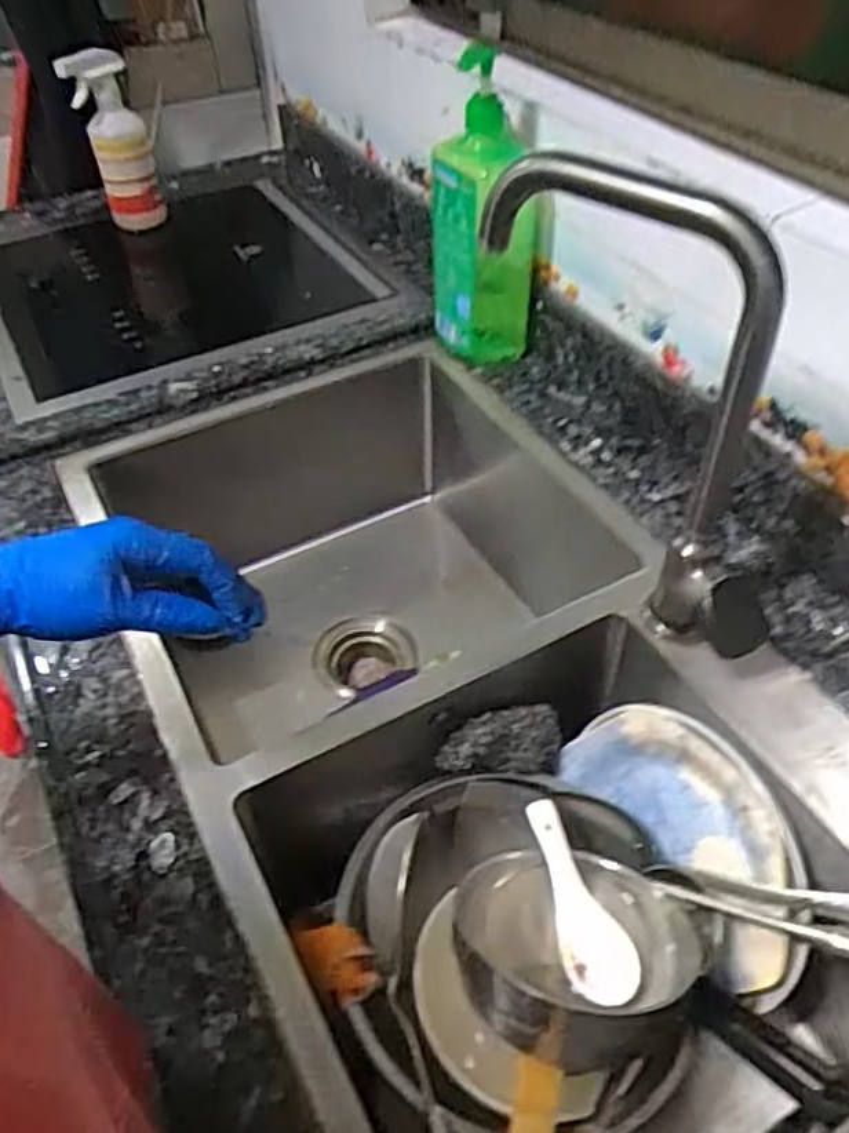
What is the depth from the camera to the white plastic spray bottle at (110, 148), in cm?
98.8
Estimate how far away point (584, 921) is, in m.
0.54
